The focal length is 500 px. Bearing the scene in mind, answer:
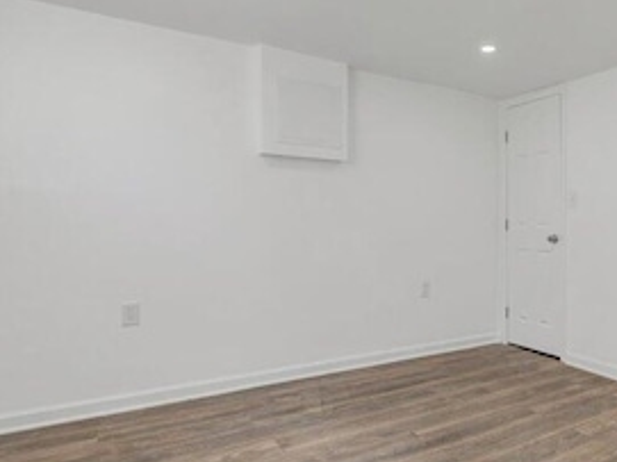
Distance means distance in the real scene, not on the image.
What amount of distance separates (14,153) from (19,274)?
0.64 meters

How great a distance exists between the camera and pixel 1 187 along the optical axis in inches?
128

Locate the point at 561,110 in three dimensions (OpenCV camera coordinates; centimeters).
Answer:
(207, -99, 360)

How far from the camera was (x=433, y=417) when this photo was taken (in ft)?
9.04

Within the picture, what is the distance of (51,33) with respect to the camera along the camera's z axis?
130 inches

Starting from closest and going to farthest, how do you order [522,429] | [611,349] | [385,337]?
[522,429] → [611,349] → [385,337]

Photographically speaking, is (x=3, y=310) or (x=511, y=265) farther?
(x=511, y=265)

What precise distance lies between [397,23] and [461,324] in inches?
101

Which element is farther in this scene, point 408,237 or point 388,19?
point 408,237

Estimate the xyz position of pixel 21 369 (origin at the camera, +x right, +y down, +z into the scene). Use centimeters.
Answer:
(-138, 74, 328)

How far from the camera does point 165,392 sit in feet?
11.3

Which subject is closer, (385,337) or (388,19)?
(388,19)

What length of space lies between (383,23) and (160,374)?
98.6 inches

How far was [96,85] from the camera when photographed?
3370mm

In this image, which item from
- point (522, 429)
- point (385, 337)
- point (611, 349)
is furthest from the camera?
point (385, 337)

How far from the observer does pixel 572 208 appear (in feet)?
11.4

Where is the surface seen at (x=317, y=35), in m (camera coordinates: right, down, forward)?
(0.14, -1.23, 3.26)

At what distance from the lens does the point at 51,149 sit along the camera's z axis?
10.9 feet

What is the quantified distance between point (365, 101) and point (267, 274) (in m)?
1.51

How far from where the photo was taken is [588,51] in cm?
287

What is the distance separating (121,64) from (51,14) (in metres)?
0.38

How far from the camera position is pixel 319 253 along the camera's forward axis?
3.81 metres

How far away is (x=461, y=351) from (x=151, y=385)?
2276mm
